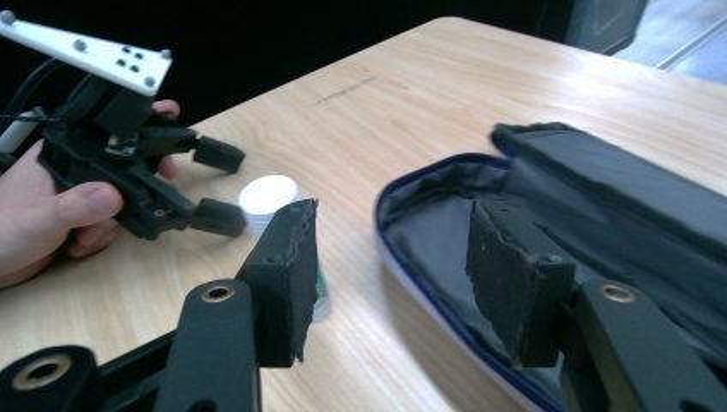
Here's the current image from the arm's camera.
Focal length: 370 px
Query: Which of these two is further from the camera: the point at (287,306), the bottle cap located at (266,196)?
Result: the bottle cap located at (266,196)
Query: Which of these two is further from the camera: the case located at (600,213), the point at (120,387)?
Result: the case located at (600,213)
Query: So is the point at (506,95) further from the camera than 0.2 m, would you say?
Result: yes
